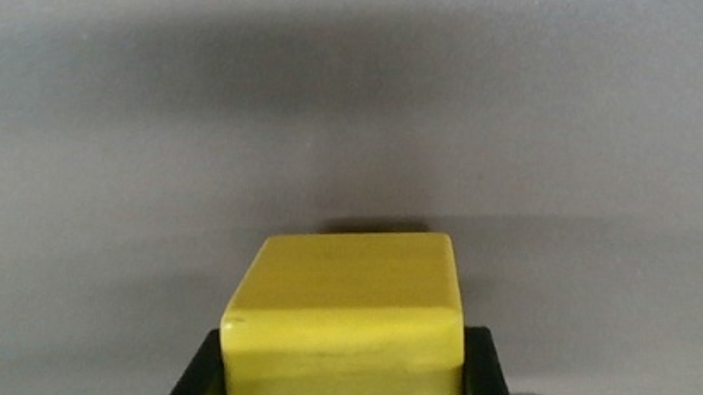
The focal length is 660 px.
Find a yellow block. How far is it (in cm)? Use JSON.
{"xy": [344, 322], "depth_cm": 13.8}
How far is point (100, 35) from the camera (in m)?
0.189
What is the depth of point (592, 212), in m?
0.193
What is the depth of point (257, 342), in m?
0.137
